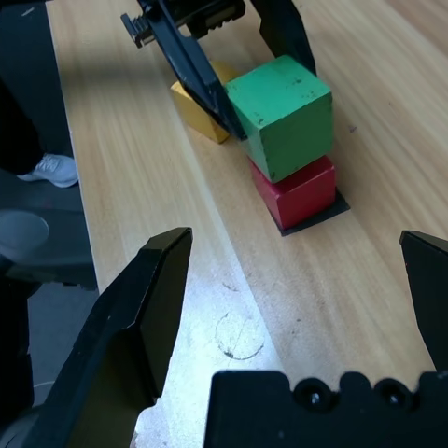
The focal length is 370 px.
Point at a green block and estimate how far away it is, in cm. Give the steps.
Pixel: (282, 103)
Opposite edges: (260, 66), (309, 163)
Size in pixels = sqrt((309 - 260)^2 + (163 - 66)^2) = 109 px
Actual size ≈ 5.8 cm
Depth = focal length * actual size / size in pixels = 370 * 5.8 / 109 = 19.7 cm
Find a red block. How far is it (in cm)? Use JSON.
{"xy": [304, 193], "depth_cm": 22.6}
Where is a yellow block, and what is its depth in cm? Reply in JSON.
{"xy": [192, 114], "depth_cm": 28.6}
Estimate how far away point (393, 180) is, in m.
0.25
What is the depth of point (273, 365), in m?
0.20
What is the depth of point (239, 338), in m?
0.21
